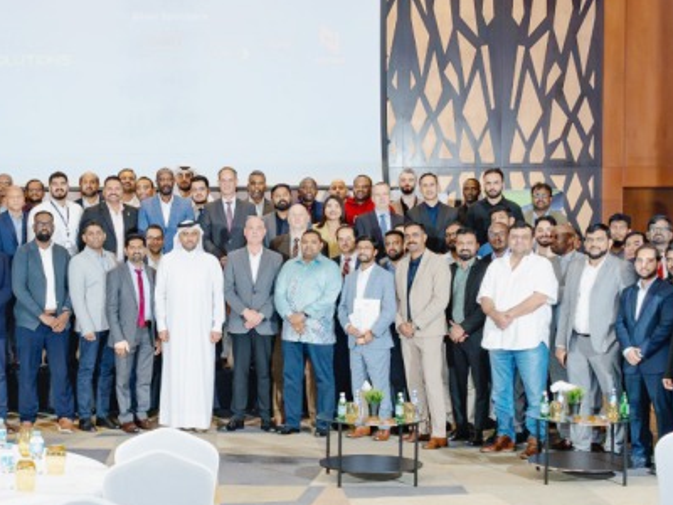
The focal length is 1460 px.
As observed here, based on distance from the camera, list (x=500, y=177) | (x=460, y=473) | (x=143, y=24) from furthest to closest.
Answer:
(x=143, y=24)
(x=500, y=177)
(x=460, y=473)

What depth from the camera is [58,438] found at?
33.4ft

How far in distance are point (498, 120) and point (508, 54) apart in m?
0.63

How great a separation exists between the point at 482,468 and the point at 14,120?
6297 mm

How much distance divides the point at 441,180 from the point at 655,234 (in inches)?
135

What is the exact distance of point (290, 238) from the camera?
1072cm

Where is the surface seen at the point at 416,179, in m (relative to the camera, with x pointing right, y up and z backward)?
(0.73, 0.69, -14.02)

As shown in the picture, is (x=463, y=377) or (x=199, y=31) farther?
(x=199, y=31)

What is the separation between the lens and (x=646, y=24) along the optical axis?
14295 mm

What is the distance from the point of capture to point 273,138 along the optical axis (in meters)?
13.8

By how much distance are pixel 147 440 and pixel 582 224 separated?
9.56m

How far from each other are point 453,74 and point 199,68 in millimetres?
2412

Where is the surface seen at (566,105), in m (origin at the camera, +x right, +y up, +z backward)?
(2.15, 1.40, -14.34)

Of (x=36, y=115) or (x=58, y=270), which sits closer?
(x=58, y=270)

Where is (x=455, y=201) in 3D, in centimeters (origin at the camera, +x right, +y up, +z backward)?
(109, 48, -1392)

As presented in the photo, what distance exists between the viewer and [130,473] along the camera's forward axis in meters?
4.64

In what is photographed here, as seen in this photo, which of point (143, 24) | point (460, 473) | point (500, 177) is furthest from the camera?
point (143, 24)

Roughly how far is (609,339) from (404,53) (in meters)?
5.39

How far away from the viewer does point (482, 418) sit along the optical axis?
10.1m

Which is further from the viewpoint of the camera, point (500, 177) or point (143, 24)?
point (143, 24)

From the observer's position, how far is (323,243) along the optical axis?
11.0 m

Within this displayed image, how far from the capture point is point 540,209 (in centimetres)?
1201

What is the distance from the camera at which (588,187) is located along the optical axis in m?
14.4
